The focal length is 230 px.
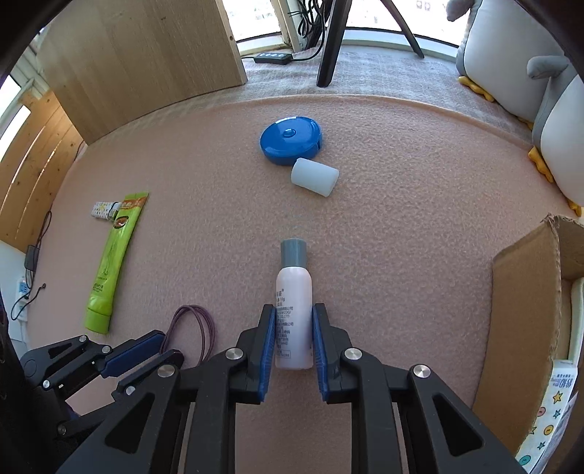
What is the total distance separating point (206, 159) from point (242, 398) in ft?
0.67

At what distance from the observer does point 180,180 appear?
0.19m

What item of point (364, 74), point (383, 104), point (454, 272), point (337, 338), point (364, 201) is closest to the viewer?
point (337, 338)

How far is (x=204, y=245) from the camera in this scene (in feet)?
0.53

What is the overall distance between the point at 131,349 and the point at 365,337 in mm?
154

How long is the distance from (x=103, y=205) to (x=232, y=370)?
285 millimetres

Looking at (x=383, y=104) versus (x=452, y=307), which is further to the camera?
(x=383, y=104)

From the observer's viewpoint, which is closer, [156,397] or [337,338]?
[156,397]

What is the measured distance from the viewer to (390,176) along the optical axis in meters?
0.14

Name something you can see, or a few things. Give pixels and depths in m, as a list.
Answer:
- pink felt table [402, 219]: 0.133 m

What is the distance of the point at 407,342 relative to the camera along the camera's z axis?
11.0 cm

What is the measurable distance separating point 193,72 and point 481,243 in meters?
0.38

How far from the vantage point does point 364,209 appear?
0.464 feet

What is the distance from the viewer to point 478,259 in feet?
0.37

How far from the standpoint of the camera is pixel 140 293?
16.3cm

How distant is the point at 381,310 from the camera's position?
0.393 feet

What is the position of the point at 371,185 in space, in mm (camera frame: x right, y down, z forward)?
(55, -47, 146)

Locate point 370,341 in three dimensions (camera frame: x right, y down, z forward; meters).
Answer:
(0.044, 0.050, 0.116)
